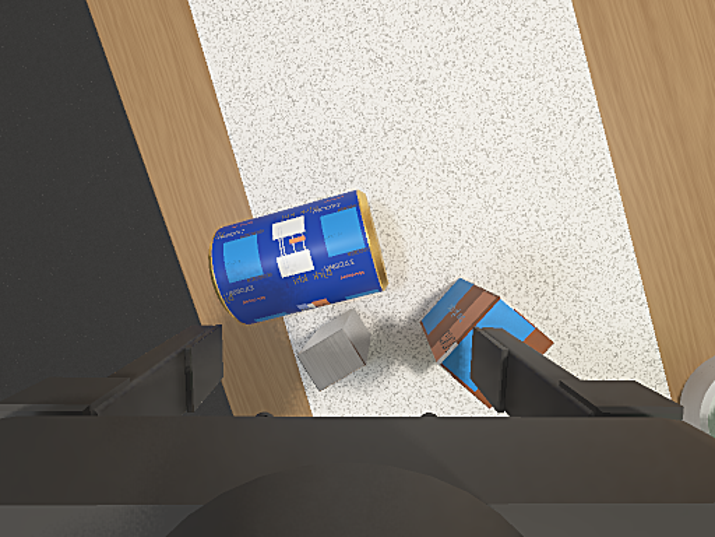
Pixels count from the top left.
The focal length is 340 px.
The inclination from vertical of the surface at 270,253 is 78°.
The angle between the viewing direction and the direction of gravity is 6°.
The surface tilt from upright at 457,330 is 0°.
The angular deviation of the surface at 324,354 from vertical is 90°.
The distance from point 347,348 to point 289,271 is 6 cm.
